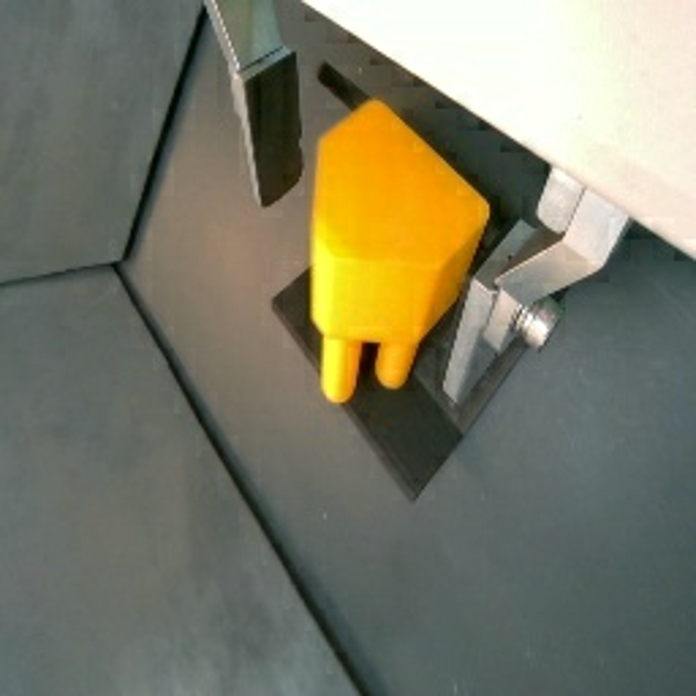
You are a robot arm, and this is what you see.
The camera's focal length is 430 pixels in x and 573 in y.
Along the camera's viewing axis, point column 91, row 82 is 323 mm out.
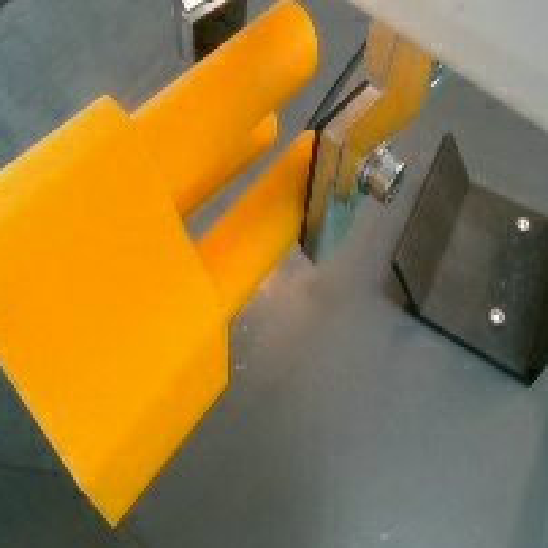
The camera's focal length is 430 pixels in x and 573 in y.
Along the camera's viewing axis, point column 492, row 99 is 439 mm out.
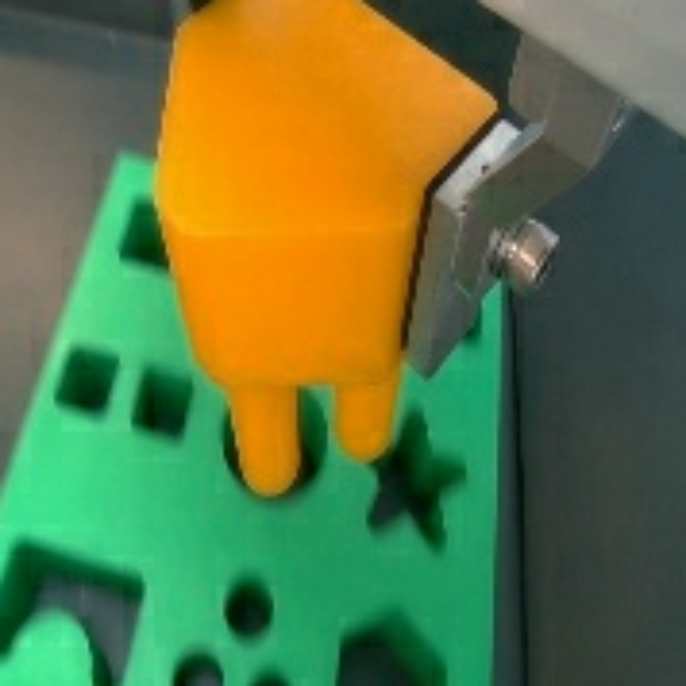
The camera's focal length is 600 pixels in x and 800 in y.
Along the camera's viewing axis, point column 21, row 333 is 346 mm out.
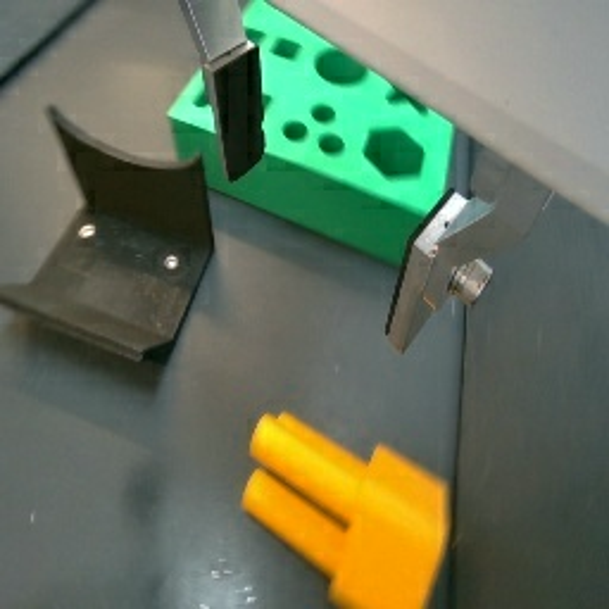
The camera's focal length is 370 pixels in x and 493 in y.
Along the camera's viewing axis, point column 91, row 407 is 248 mm out.
